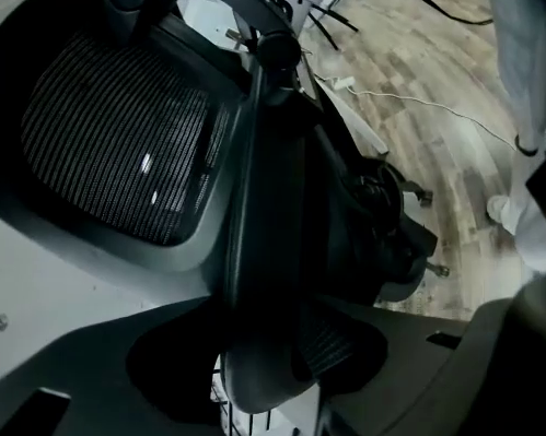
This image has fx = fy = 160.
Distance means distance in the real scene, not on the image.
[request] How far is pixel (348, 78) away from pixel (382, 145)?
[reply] 0.889 meters
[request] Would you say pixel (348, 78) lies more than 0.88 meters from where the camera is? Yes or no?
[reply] yes
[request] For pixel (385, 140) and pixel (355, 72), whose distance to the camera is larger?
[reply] pixel (355, 72)
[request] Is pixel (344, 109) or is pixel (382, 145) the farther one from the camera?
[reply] pixel (382, 145)
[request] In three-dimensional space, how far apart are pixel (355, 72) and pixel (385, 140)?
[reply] 0.861 meters
